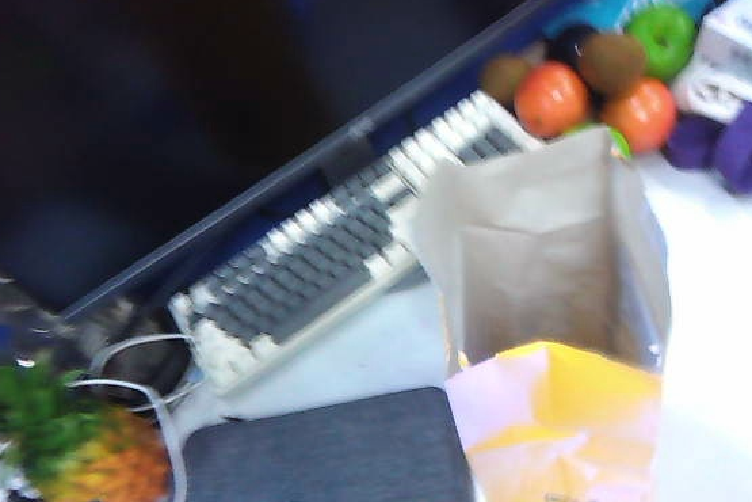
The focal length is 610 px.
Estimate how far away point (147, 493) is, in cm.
56.3
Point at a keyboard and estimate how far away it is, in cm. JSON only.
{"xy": [333, 255], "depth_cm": 66.5}
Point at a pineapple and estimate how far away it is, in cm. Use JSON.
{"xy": [81, 449], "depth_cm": 50.6}
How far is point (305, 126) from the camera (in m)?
0.541
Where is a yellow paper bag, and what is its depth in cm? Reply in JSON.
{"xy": [557, 419], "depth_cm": 30.2}
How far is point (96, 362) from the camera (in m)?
0.583
